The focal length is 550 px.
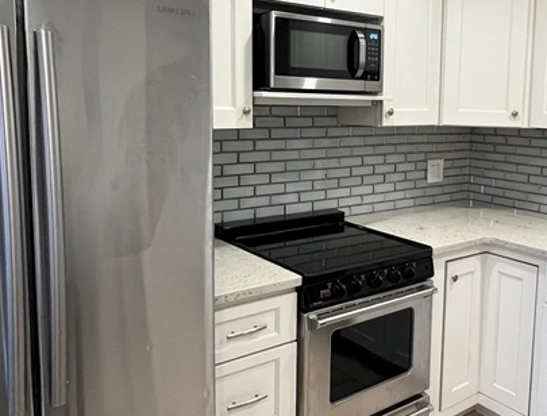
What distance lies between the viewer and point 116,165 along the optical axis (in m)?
1.29

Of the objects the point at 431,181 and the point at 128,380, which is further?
the point at 431,181

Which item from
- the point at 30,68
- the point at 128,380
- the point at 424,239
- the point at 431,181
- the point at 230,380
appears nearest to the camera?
the point at 30,68

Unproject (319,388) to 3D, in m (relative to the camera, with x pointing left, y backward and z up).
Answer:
(-0.19, -2.00, -0.63)

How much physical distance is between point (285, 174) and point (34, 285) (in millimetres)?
1472

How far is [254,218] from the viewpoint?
8.30 feet

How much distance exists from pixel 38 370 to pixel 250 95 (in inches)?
44.9

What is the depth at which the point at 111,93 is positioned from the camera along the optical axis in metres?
1.26

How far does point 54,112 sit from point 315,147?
1.59m

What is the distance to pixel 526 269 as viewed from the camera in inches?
89.2

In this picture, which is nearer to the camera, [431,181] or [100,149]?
[100,149]

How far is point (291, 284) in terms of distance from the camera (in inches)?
73.8

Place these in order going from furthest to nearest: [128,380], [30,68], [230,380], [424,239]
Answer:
[424,239]
[230,380]
[128,380]
[30,68]

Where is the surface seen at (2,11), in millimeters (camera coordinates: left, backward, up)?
(503, -1136, 386)

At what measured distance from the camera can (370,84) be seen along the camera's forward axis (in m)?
2.26

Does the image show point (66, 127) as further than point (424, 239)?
No

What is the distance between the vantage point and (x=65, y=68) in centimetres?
121

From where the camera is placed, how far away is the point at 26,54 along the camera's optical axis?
1.17 m

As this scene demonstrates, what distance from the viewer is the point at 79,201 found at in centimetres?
126

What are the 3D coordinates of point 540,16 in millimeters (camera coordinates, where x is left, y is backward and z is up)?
(-1276, -2339, 913)

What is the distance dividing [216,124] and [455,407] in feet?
5.56

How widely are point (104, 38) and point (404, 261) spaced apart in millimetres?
1362

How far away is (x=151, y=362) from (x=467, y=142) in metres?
2.40
